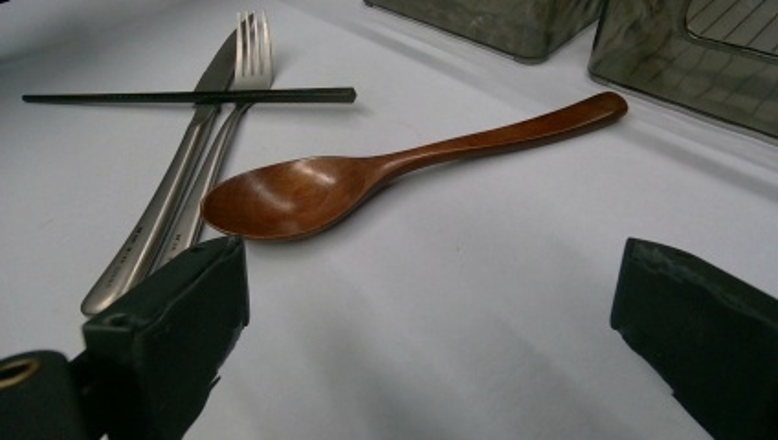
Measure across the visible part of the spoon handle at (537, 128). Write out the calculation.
Actual size ≈ 10.8 cm
Edge pixels: (384, 172), (626, 103)
Apparent size = sqrt((626 - 384)^2 + (172 - 103)^2) = 252 px
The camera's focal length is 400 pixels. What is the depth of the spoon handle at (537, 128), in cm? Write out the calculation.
Depth = focal length * actual size / apparent size = 400 * 10.8 / 252 = 17.1 cm
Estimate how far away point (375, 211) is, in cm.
16.2
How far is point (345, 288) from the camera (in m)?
0.143
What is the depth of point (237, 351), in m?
0.135
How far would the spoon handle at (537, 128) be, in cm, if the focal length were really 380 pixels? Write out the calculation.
Depth = focal length * actual size / apparent size = 380 * 10.8 / 252 = 16.3 cm
